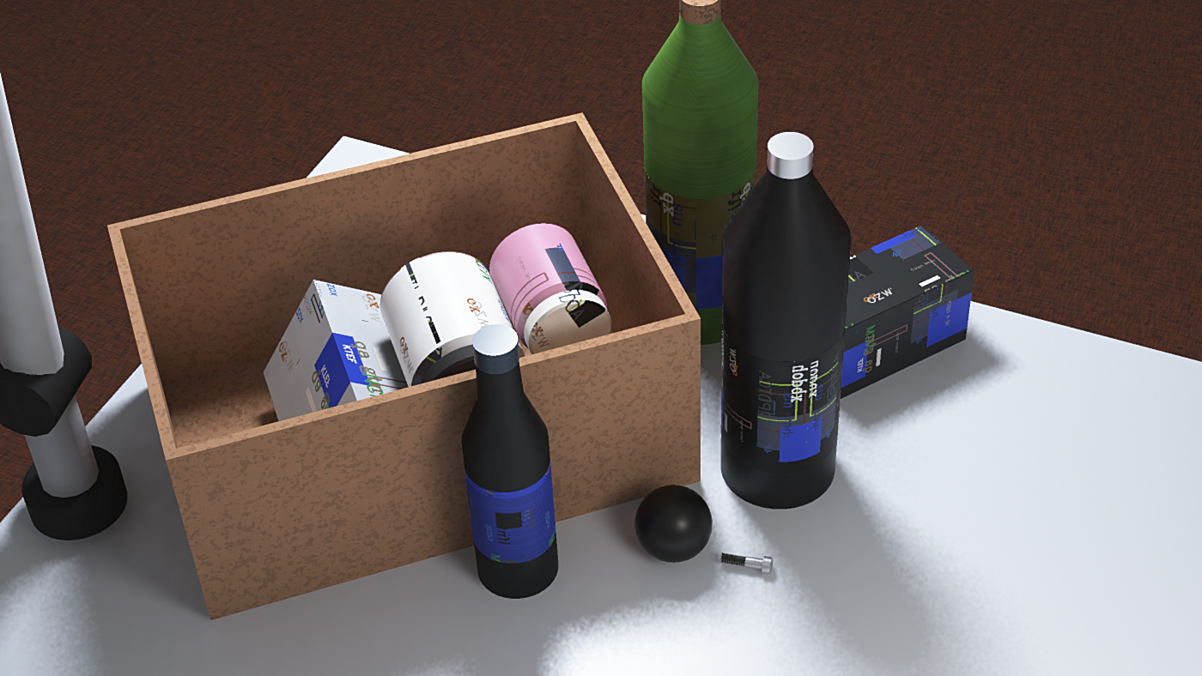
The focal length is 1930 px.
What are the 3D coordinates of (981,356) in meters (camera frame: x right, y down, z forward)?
(0.309, 0.015, 1.564)

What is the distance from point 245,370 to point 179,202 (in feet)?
4.330

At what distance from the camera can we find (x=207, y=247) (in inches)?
58.77

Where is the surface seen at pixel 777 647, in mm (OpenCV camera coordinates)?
(124, 218, 1359)

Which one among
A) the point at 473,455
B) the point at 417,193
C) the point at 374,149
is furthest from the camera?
the point at 374,149

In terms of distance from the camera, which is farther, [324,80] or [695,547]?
[324,80]

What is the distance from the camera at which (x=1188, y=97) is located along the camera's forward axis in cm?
293.4

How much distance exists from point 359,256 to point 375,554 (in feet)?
0.875

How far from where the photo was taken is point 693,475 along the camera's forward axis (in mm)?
1469

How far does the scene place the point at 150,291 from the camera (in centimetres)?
150.2

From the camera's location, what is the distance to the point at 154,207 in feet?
9.286

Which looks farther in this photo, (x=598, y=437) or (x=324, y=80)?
(x=324, y=80)

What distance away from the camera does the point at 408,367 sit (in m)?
1.389

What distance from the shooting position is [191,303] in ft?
4.998

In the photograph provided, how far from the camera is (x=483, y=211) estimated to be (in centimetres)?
156.2

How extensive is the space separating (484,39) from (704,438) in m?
1.723

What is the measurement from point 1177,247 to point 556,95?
3.147ft

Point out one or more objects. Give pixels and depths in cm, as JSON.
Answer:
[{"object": "bottle", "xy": [698, 151], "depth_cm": 144.8}]
